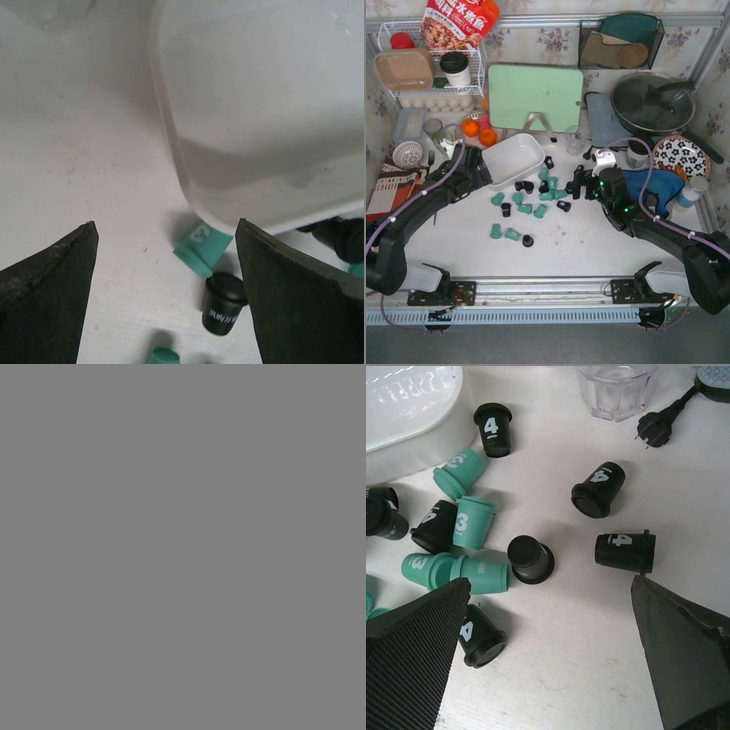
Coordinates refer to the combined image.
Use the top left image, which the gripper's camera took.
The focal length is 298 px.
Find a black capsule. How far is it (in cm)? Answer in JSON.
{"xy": [223, 303], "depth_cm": 22.3}
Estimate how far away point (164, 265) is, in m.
0.244
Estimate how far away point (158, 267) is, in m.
0.243
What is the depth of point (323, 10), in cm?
22.7
